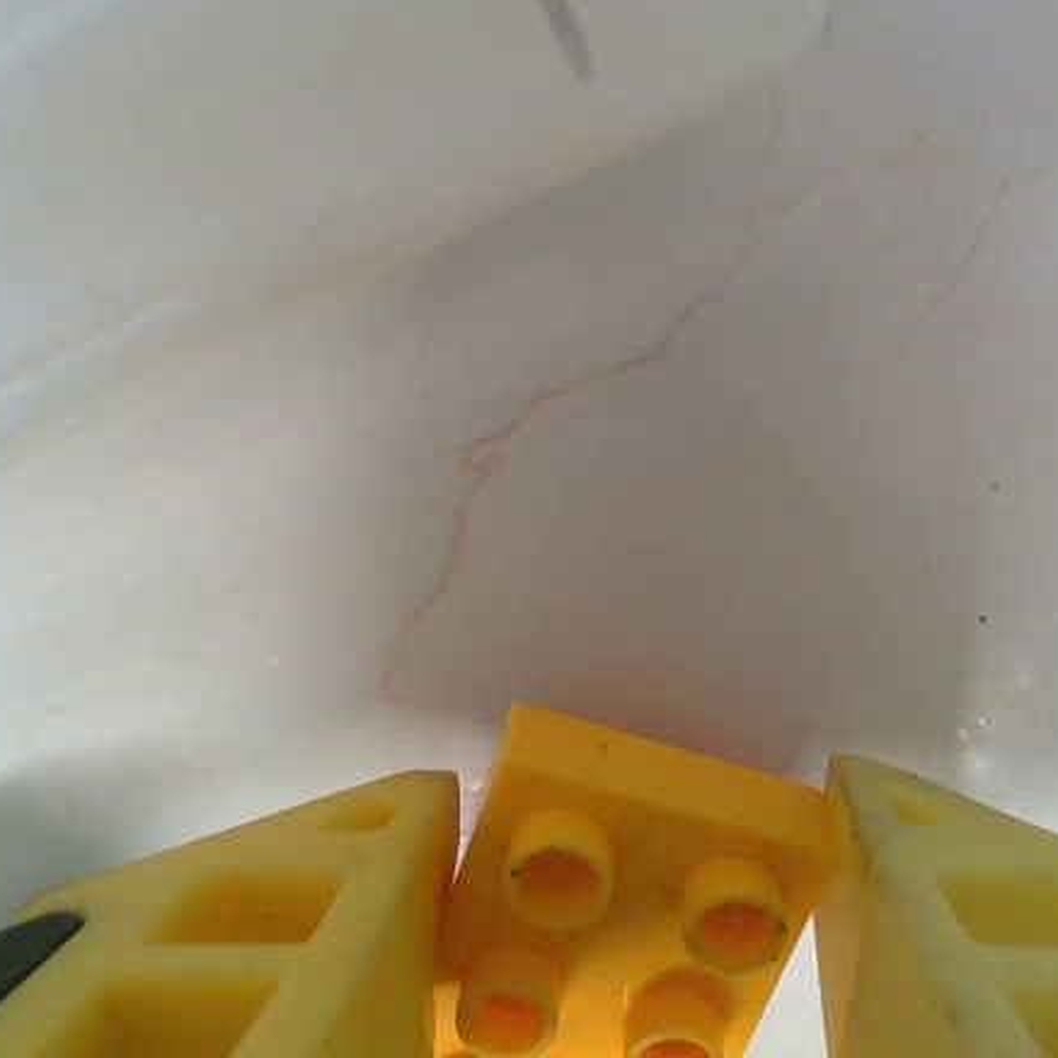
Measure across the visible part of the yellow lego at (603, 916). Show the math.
Real span ≈ 3.0 cm
Endpoints: (461, 875), (780, 967)
Span in the image = √((780 - 461)² + (967 - 875)²) = 332 px
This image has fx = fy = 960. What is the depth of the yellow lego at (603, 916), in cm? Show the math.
Distance = focal length × real span / span in the image = 960 × 3.0 / 332 = 8.7 cm
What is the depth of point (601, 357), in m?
0.096
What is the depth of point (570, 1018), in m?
0.090
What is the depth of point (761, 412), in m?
0.096
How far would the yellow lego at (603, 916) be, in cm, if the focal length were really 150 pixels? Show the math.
Distance = focal length × real span / span in the image = 150 × 3.0 / 332 = 1.4 cm
